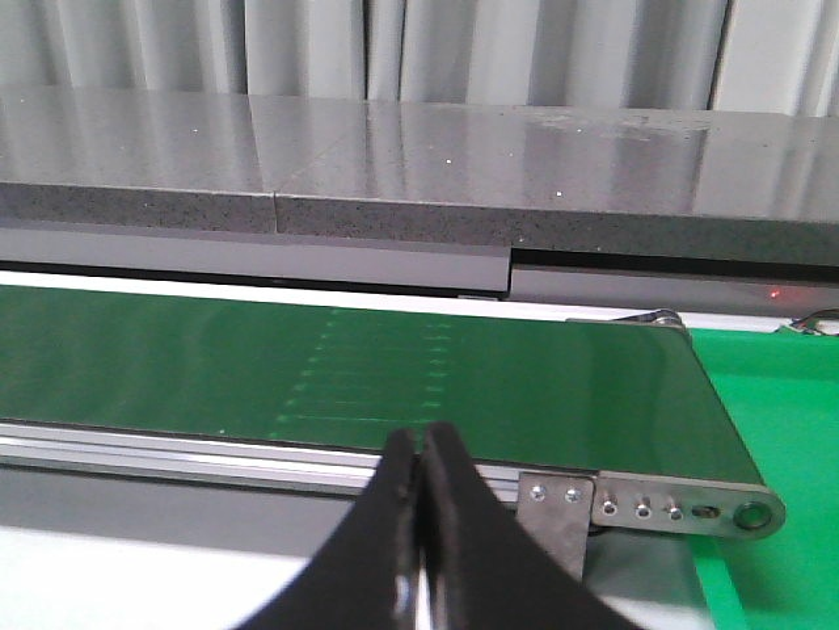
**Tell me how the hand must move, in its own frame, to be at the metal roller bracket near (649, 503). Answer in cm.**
10.1 right, then 11.7 down, then 14.4 forward

